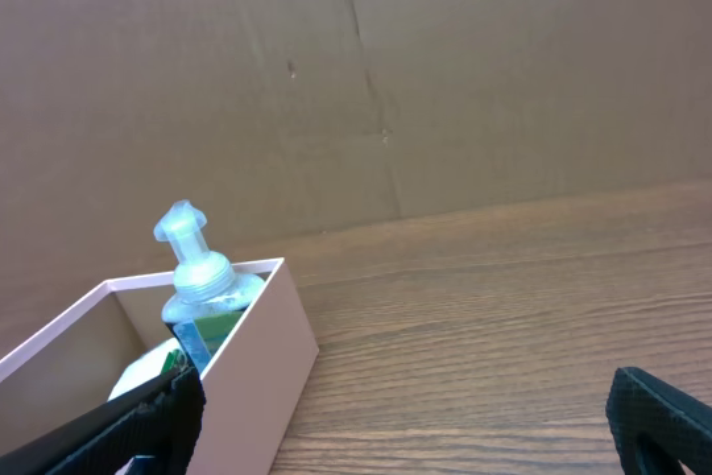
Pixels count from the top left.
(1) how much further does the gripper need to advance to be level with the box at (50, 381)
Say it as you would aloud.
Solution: seven inches
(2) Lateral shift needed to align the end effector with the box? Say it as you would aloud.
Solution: eleven inches to the left
